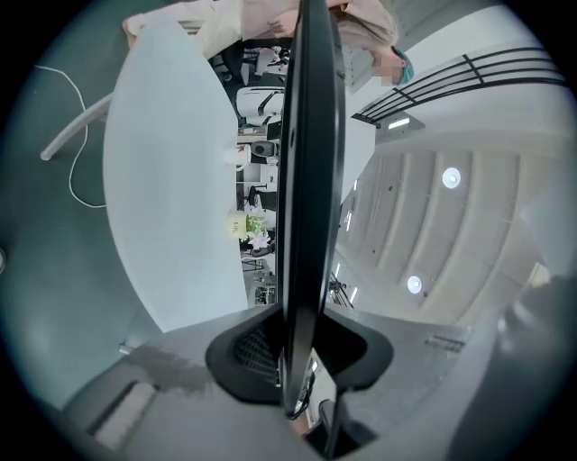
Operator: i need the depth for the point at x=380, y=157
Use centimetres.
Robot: 487.8 centimetres
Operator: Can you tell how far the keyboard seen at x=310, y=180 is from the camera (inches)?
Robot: 2.4 inches
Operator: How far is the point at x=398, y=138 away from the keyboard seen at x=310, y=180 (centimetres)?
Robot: 540.3 centimetres
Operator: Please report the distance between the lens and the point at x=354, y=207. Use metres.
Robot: 6.650 metres
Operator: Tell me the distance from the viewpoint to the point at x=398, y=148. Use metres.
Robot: 3.513 metres
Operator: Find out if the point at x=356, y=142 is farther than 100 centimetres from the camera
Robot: yes
